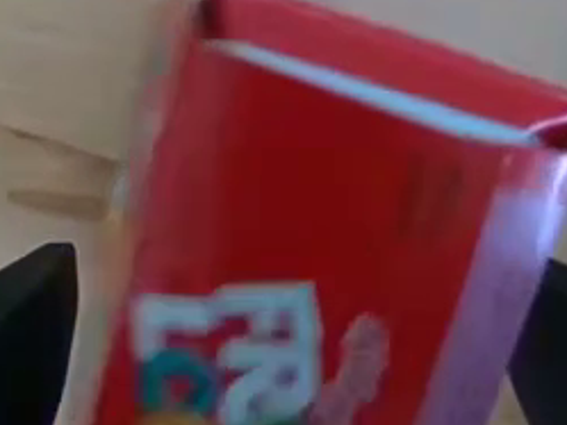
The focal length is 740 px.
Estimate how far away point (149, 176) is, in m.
0.067
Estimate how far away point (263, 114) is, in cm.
6.3
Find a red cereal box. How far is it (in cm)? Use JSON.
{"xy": [354, 180], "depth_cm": 6.3}
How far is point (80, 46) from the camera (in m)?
0.180
